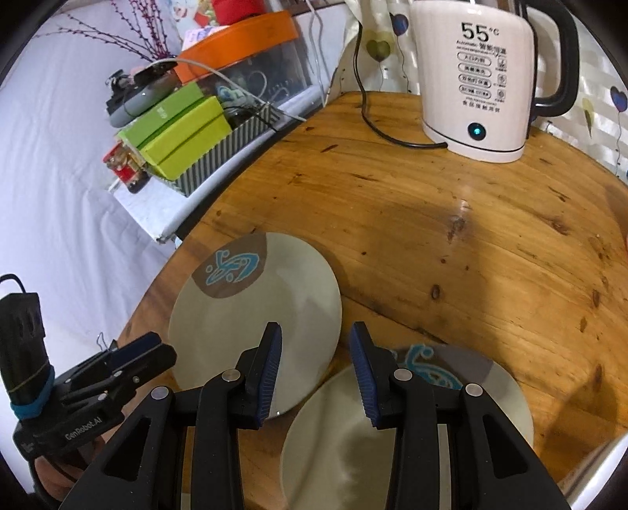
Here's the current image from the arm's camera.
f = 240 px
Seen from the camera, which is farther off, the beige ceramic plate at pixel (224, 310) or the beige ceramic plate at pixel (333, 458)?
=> beige ceramic plate at pixel (224, 310)
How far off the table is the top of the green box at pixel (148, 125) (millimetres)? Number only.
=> 137
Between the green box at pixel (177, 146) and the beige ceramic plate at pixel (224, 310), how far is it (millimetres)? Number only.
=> 298
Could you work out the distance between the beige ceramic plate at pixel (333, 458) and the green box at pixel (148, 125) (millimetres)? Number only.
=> 477
